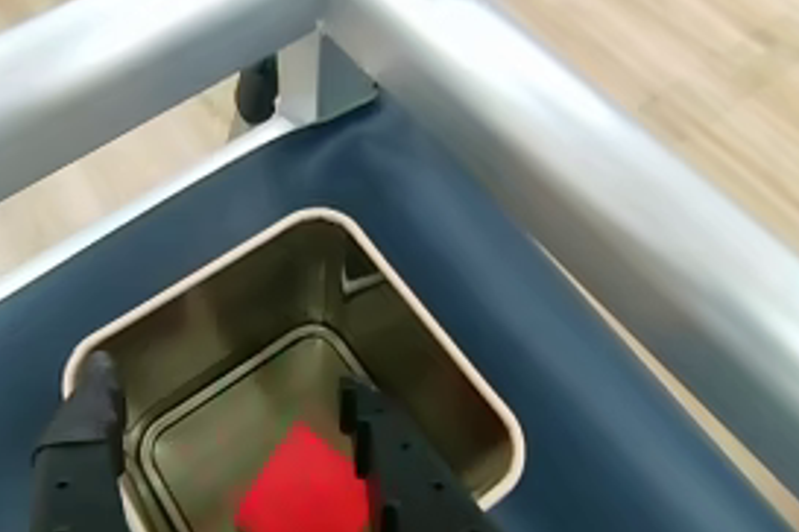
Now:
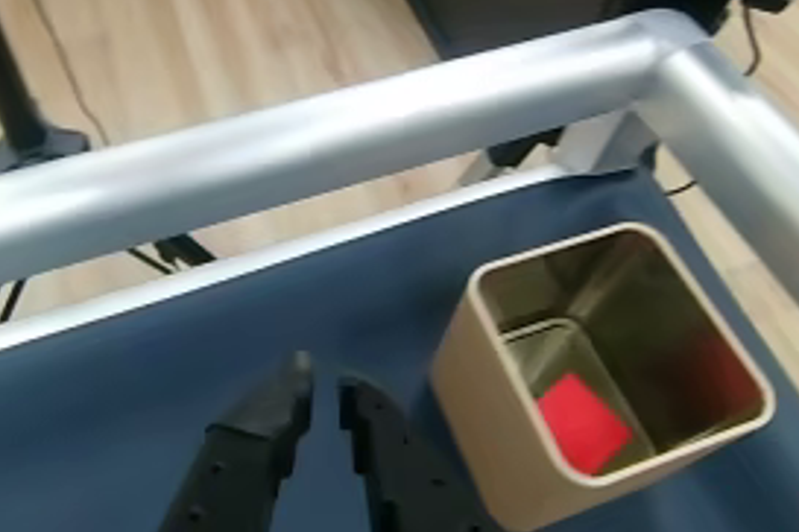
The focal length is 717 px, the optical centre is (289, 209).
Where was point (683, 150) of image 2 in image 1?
[373, 71]
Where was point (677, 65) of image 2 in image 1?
out of view
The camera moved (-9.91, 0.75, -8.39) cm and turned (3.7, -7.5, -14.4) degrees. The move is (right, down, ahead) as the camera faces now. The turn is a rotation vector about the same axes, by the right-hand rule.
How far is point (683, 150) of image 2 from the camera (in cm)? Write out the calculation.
In image 1: (373, 71)
Lens distortion: small
Without the rotation = (373, 71) rotated by (-3.7, 7.5, 14.4) degrees = (495, 152)
Shift in x = 495 - 683 = -188 px
Pixels from centre = 495 - 289 = 206 px
Depth = (focal length * move right - pixels from centre * move ahead) / shift = (717 * (-9.91) - 206 * (-8.39)) / (-188) = (-7105.47 - (-1728.34)) / (-188) = -5377.13 / (-188) = 28.6 cm
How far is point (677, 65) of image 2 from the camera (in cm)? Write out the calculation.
In image 1: out of view, so can't triangulate
Depth: about 28.7 cm
